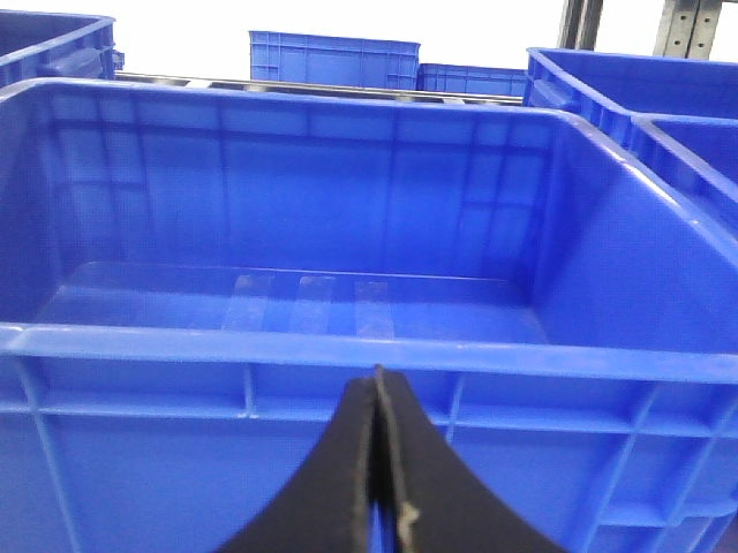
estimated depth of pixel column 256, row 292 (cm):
48.7
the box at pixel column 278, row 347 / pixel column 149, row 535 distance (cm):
11.3
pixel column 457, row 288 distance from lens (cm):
51.2
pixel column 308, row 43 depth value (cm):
140.0
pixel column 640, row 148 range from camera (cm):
43.3
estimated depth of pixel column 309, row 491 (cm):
7.4
